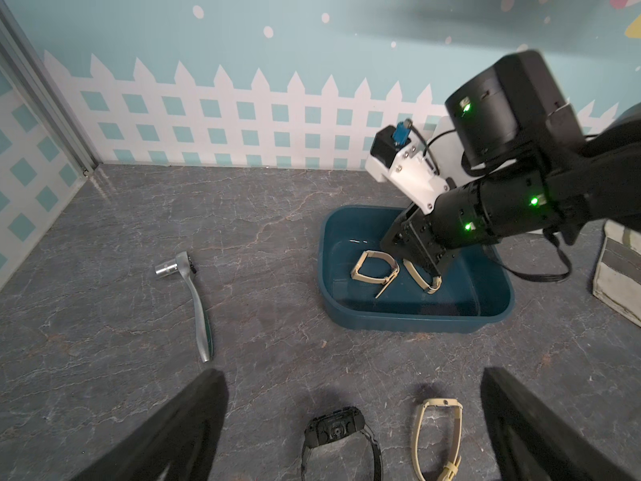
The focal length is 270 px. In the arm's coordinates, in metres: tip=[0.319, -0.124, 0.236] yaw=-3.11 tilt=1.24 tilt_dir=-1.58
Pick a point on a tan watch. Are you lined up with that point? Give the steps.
Tan watch: at (440, 403)
Where the gripper would land, going straight down: (324, 463)
Error right in the image ≈ 0.116 m
Error up in the image ≈ 0.043 m
Image right, in the arm's axes = (cos(yaw), sin(yaw)) = (cos(-3.11), sin(-3.11)) = (-1.000, -0.032)
Image up, in the arm's axes = (-sin(yaw), cos(yaw)) = (0.032, -1.000)
Move = error right · image right + error up · image up = 0.116 · (-1.000, -0.032) + 0.043 · (0.032, -1.000) = (-0.115, -0.047) m
Target = tip + move = (0.319, -0.124) + (-0.115, -0.047) = (0.204, -0.171) m
Distance to move = √((-0.115)² + (-0.047)²) = 0.124 m
Lined up (within 0.02 m)? 0.124 ≥ 0.02, so no
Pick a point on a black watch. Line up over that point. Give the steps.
Black watch: at (328, 428)
Where the gripper would land, going straight down: (324, 463)
Error right in the image ≈ 0.002 m
Error up in the image ≈ 0.019 m
Image right, in the arm's axes = (cos(yaw), sin(yaw)) = (cos(-3.11), sin(-3.11)) = (-1.000, -0.032)
Image up, in the arm's axes = (-sin(yaw), cos(yaw)) = (0.032, -1.000)
Move = error right · image right + error up · image up = 0.002 · (-1.000, -0.032) + 0.019 · (0.032, -1.000) = (-0.001, -0.019) m
Target = tip + move = (0.319, -0.124) + (-0.001, -0.019) = (0.318, -0.143) m
Distance to move = √((-0.001)² + (-0.019)²) = 0.019 m
Already lined up (within 0.02 m)? 0.019 < 0.02, so yes
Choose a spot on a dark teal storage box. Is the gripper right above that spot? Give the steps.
Dark teal storage box: at (472, 301)
Where the gripper would land, going straight down: (324, 463)
Error right in the image ≈ 0.207 m
Error up in the image ≈ 0.174 m
Image right, in the arm's axes = (cos(yaw), sin(yaw)) = (cos(-3.11), sin(-3.11)) = (-1.000, -0.032)
Image up, in the arm's axes = (-sin(yaw), cos(yaw)) = (0.032, -1.000)
Move = error right · image right + error up · image up = 0.207 · (-1.000, -0.032) + 0.174 · (0.032, -1.000) = (-0.201, -0.181) m
Target = tip + move = (0.319, -0.124) + (-0.201, -0.181) = (0.118, -0.305) m
Distance to move = √((-0.201)² + (-0.181)²) = 0.270 m
Lined up (within 0.02 m)? 0.270 ≥ 0.02, so no
